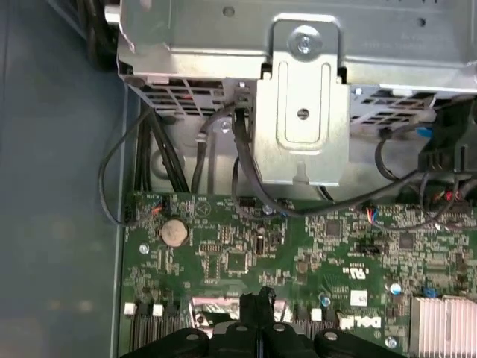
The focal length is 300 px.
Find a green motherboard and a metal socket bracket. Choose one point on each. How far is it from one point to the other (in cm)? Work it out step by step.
Green motherboard: pixel (340, 272), depth ≈ 23.1 cm
Metal socket bracket: pixel (300, 145), depth ≈ 15.0 cm
Offset across the image ≈ 10.2 cm
Depth offset = 23.1 - 15.0 = 8.1 cm
Distance = √(offset across the image² + depth offset²) = √(10.2² + 8.1²) = 13.0 cm
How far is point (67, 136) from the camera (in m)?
0.156
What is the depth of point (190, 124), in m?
0.251
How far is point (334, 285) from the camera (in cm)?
23.0
